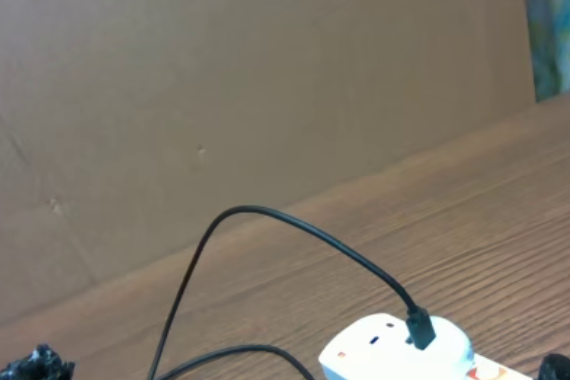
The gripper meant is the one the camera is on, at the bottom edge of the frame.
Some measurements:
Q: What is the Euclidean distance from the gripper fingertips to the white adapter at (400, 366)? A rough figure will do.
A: ~19 cm
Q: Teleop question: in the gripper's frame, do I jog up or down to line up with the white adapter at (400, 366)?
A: down
